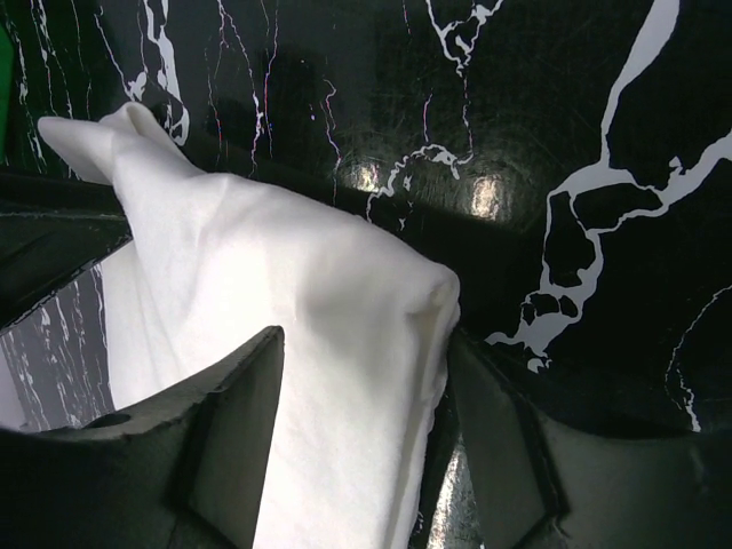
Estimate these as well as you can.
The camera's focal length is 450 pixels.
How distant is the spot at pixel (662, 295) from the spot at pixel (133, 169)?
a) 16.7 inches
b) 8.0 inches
b)
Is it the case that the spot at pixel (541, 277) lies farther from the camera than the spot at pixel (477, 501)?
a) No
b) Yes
b)
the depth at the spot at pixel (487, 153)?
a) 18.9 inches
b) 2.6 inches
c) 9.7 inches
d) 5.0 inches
d)
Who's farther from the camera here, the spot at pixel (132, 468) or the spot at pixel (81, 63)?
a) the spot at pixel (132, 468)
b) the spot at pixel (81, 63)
b)
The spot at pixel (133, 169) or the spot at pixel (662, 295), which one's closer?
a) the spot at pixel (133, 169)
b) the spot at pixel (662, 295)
b)
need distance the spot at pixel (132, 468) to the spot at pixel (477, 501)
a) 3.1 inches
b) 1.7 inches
a)
